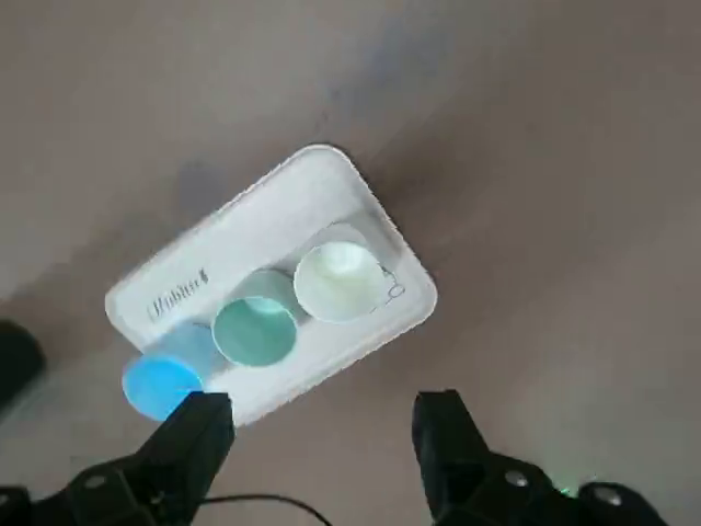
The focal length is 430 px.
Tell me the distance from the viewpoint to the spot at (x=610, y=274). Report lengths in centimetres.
46cm
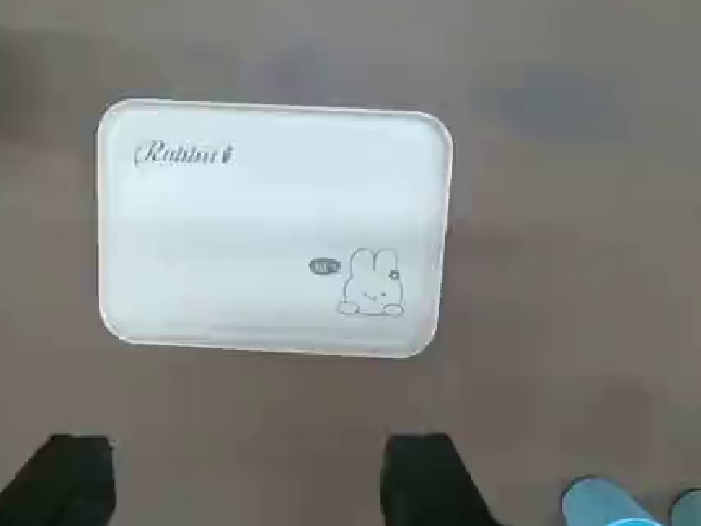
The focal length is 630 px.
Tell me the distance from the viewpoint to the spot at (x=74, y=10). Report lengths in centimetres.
51cm
